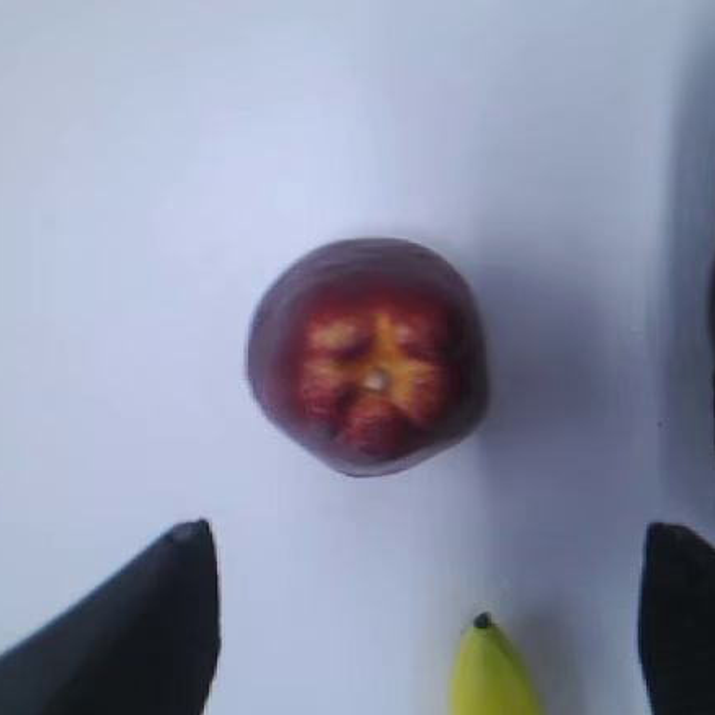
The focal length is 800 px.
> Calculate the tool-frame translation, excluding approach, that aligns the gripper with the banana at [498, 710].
right: 0.9 inches, then down: 4.5 inches
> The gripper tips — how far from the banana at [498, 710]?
5.9 inches
